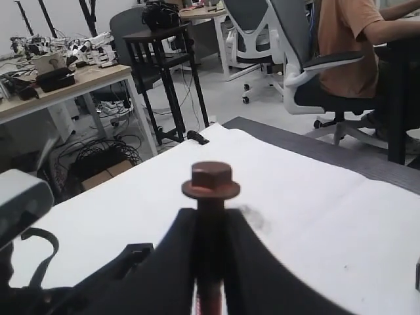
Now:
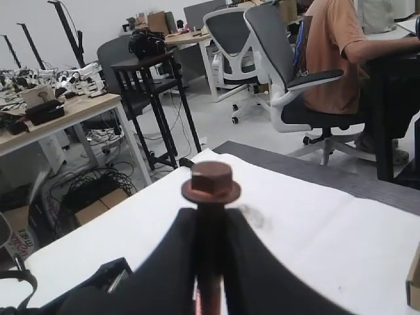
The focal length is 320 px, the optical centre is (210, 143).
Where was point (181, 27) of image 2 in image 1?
[196, 1]
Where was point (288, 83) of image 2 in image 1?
[304, 63]
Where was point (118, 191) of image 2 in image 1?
[124, 163]
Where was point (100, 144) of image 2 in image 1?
[109, 116]
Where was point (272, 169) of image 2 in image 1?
[281, 147]
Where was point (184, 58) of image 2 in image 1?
[198, 34]
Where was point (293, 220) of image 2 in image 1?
[300, 198]
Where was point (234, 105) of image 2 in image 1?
[246, 85]
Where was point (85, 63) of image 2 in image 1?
[97, 33]
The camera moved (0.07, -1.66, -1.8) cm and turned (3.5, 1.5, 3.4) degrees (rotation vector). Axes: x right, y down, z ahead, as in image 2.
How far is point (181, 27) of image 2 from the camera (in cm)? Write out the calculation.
In image 1: (196, 1)
Lens distortion: small
Without the rotation = (196, 1) rotated by (-3.5, -1.5, -3.4) degrees = (180, 25)
Shift in y = 25 - 27 = -2 px, too small to triangulate
Depth ≈ 463.8 cm
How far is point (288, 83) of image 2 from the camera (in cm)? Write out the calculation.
In image 1: (304, 63)
Lens distortion: small
Without the rotation = (304, 63) rotated by (-3.5, -1.5, -3.4) degrees = (290, 79)
Shift in y = 79 - 83 = -4 px, too small to triangulate
Depth ≈ 158.6 cm
